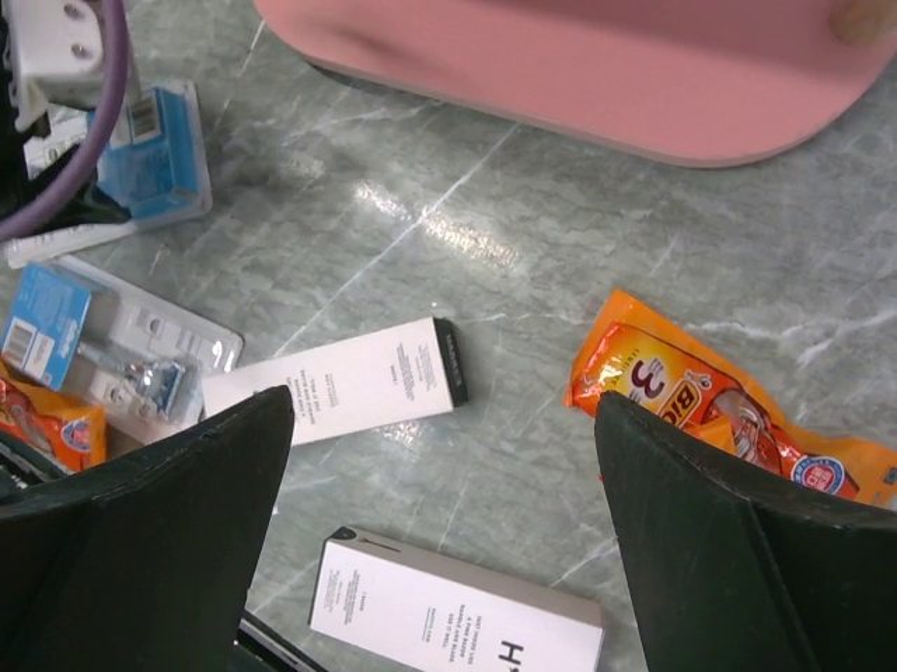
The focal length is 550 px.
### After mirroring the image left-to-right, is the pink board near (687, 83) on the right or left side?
left

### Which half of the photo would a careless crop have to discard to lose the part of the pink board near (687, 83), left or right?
right

